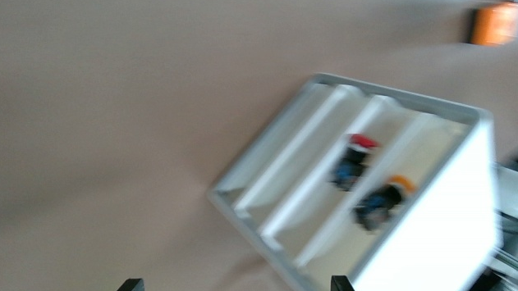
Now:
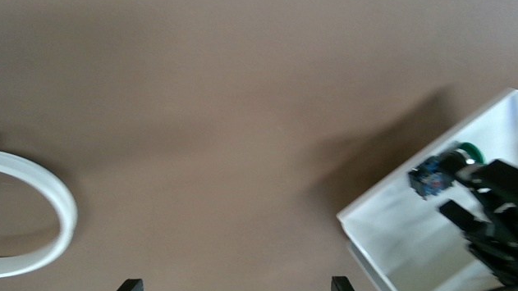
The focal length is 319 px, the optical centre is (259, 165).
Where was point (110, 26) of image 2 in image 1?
out of view
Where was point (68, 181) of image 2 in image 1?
out of view
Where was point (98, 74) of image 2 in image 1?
out of view
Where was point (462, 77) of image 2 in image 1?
[269, 11]
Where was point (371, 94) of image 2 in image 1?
[180, 28]
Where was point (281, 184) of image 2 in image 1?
[110, 134]
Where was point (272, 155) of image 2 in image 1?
[88, 100]
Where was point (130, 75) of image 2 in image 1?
out of view
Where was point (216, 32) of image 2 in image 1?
out of view
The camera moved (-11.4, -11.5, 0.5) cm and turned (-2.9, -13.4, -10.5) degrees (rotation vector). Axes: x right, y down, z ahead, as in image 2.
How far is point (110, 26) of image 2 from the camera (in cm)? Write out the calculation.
Match in image 1: out of view, so can't triangulate
Depth by eye ≈ 29.1 cm
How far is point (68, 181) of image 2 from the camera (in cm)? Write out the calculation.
Match in image 1: out of view, so can't triangulate
Depth by eye ≈ 35.8 cm
